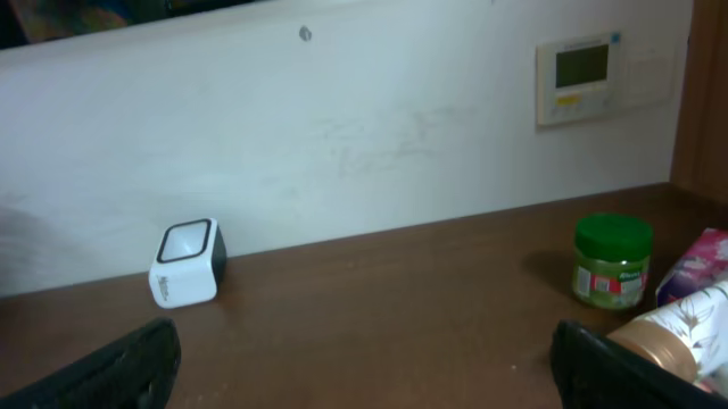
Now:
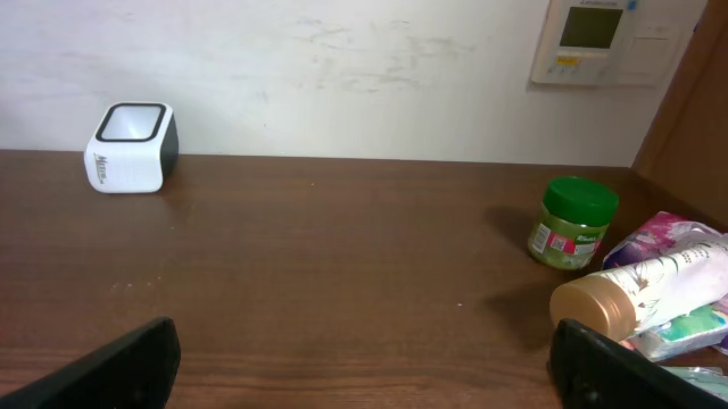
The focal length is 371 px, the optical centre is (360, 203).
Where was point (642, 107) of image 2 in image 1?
[659, 123]
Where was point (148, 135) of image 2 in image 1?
[199, 249]
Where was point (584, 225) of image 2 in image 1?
[624, 262]
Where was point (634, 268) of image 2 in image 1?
[679, 306]
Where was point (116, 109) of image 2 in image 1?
[170, 231]
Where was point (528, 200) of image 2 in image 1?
[565, 240]
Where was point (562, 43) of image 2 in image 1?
[558, 86]
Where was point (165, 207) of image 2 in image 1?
[222, 312]
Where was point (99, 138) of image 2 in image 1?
[159, 260]
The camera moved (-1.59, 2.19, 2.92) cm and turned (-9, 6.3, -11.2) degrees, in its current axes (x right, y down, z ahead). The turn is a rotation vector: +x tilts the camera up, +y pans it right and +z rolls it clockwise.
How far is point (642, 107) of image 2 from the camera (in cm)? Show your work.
In image 1: (659, 123)
Lens distortion: small
Without the rotation = (659, 123) rotated by (9, -6.3, 11.2) degrees = (620, 123)
Disparity in x = 620 − 642 = -22 px
Pixels from centre = 620 − 360 = 260 px
Depth = (focal length × move right − pixels from centre × move ahead) ÷ disparity = (371 × (-1.59) − 260 × 2.92) ÷ (-22) = (-589.89 − 759.2) ÷ (-22) = -1349.09 ÷ (-22) = 61.3 cm
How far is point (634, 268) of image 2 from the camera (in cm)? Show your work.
In image 1: (679, 306)
Lens distortion: small
Without the rotation = (679, 306) rotated by (9, -6.3, 11.2) degrees = (587, 289)
Disparity in x = 587 − 634 = -47 px
Pixels from centre = 587 − 360 = 227 px
Depth = (focal length × move right − pixels from centre × move ahead) ÷ disparity = (371 × (-1.59) − 227 × 2.92) ÷ (-47) = (-589.89 − 662.84) ÷ (-47) = -1252.73 ÷ (-47) = 26.7 cm
